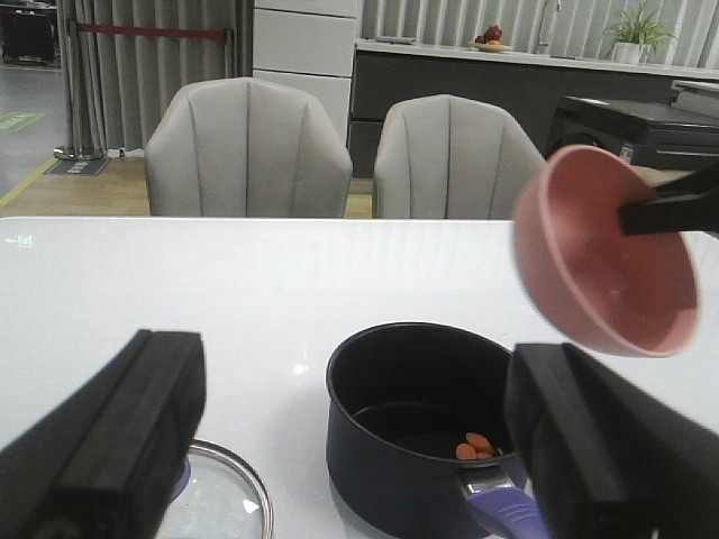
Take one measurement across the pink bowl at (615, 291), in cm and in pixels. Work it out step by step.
Physical size ~ 12.0 cm
Edge pixels: (545, 167), (659, 355)
Size in pixels = sqrt((659 - 545)**2 + (355 - 167)**2) = 220 px
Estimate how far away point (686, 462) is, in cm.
6.9
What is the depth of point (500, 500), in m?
0.322
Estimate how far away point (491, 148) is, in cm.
145.7
